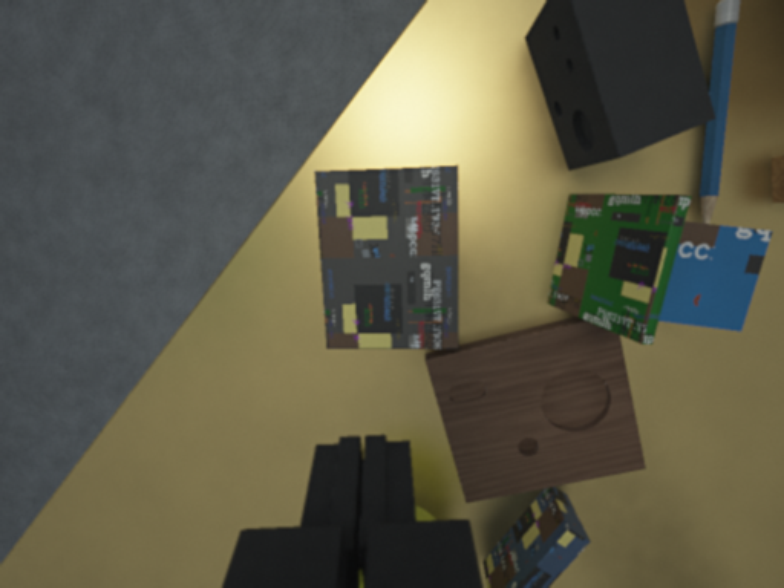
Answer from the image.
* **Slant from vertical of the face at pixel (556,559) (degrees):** 89
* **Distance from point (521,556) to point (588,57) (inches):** 12.1
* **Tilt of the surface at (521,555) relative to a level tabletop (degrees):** 90
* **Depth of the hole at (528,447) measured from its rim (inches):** 0.3
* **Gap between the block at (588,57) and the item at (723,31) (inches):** 1.4
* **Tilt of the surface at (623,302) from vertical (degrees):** 19
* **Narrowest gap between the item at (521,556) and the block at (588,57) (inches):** 8.8
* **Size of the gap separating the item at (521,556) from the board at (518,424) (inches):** 0.2
